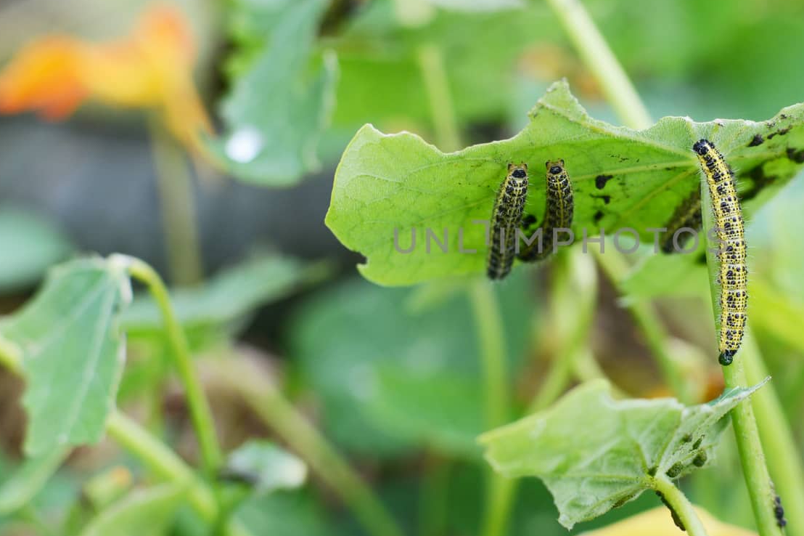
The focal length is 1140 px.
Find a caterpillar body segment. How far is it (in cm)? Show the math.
Position in the image: (726, 248)
Edges: (708, 141), (733, 357)
Size in pixels = √((733 − 708)² + (357 − 141)²) = 217 px
Real size ≈ 3.5 cm
Depth = focal length × real size / size in pixels = 1140 × 3.5 / 217 = 18.4 cm
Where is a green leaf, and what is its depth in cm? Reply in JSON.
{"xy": [596, 163], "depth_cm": 19.1}
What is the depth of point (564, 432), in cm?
16.6
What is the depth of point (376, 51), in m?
0.307
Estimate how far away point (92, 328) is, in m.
0.216
